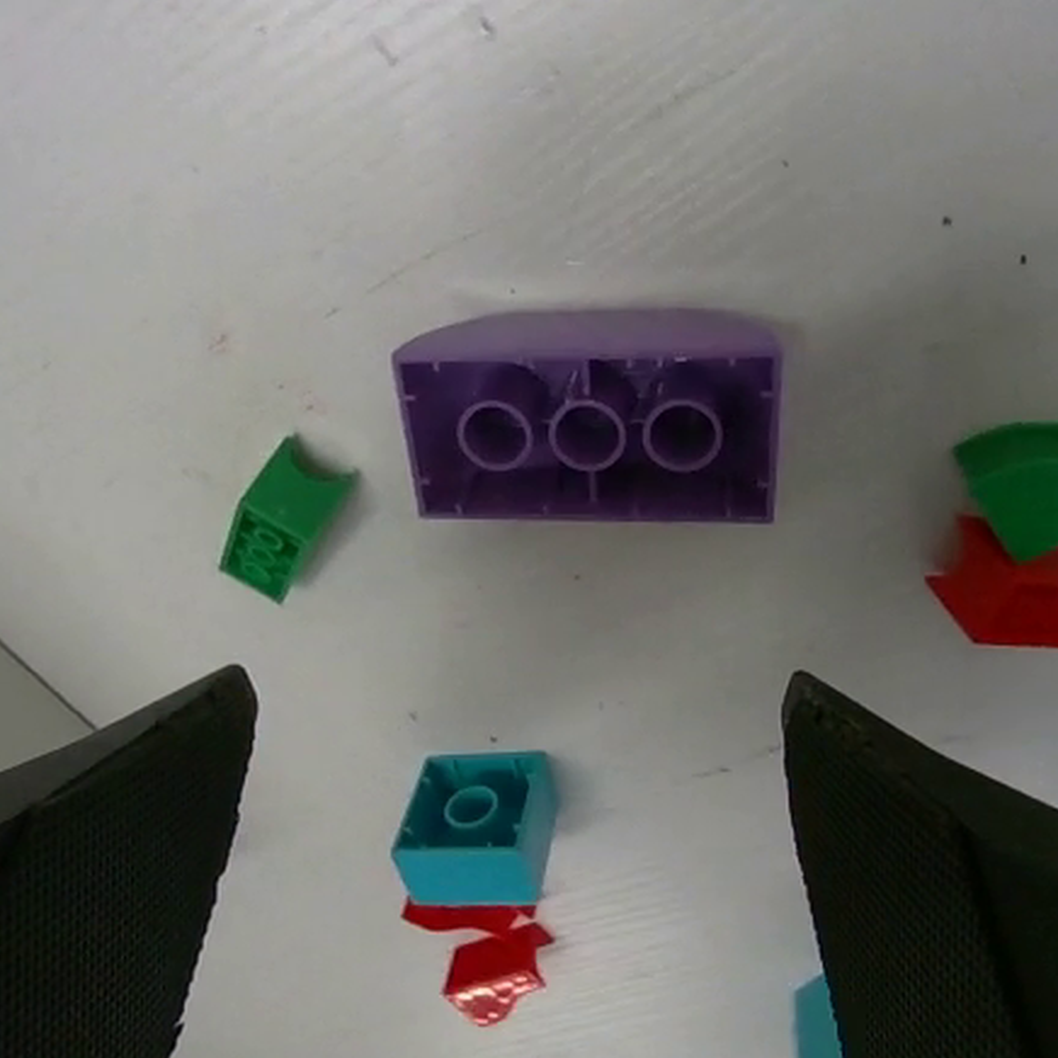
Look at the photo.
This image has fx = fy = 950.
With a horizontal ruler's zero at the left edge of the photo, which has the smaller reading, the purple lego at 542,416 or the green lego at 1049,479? the purple lego
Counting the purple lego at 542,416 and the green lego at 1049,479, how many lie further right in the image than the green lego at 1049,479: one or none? none
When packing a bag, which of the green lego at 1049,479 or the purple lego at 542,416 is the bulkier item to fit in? the purple lego
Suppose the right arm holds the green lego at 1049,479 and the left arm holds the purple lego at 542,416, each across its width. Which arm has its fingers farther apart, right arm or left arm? left arm
